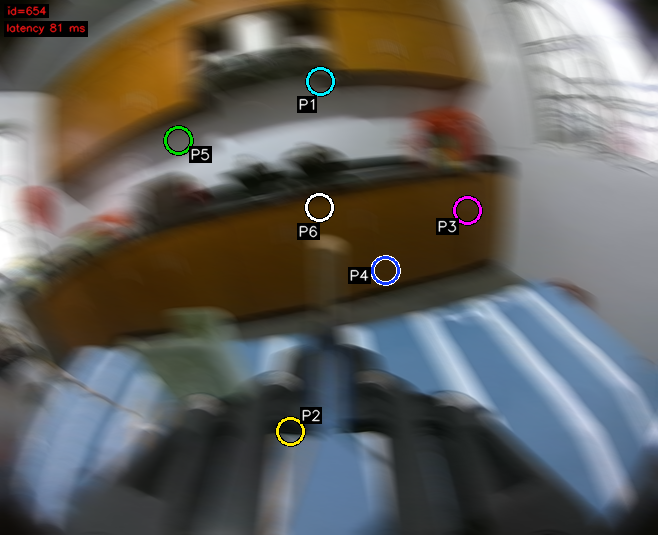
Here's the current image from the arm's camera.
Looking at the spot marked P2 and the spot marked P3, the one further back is the spot marked P3.
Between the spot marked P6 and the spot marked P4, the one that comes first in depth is the spot marked P6.
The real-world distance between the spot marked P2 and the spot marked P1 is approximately 6.7 feet.
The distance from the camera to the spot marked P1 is 5.0 feet.
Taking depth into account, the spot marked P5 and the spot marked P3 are 7.1 feet apart.
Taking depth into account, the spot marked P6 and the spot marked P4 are 1.9 feet apart.
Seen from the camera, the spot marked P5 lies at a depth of 5.0 feet.
